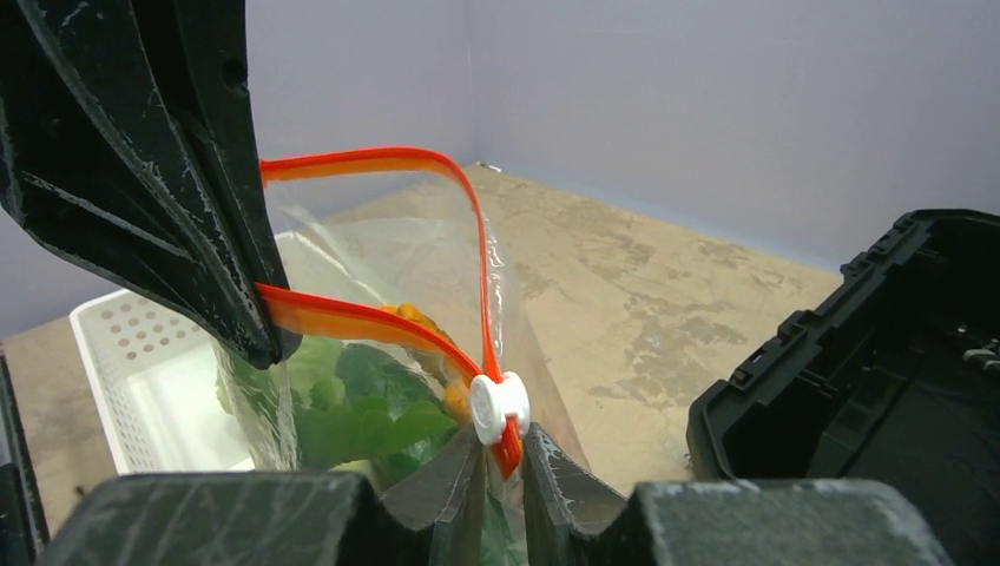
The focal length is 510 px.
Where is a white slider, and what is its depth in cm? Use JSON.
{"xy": [498, 400], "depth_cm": 11.2}
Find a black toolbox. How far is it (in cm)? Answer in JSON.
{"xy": [862, 397], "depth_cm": 41.8}
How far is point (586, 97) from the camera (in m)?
0.751
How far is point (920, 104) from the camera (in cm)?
47.9
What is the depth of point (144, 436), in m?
0.405
